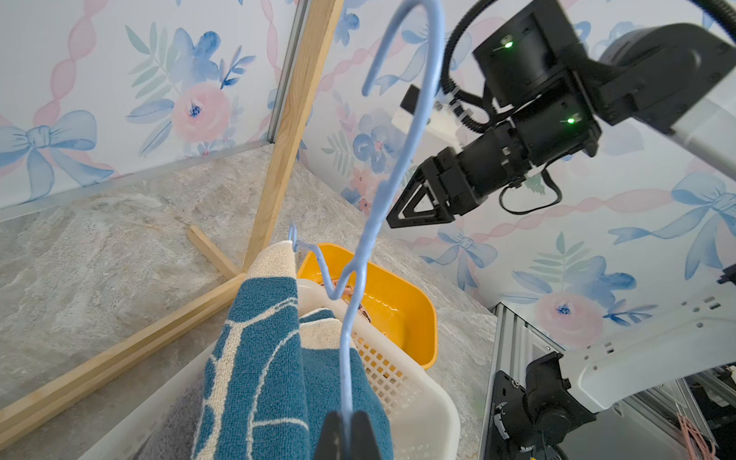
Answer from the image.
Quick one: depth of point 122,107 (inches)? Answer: around 18.9 inches
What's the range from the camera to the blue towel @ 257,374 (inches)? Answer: around 7.6 inches
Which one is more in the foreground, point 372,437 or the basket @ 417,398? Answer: point 372,437
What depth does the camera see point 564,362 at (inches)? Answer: around 17.8 inches
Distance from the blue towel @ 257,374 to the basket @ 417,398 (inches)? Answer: around 10.0 inches
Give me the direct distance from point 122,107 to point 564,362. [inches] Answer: around 30.5 inches
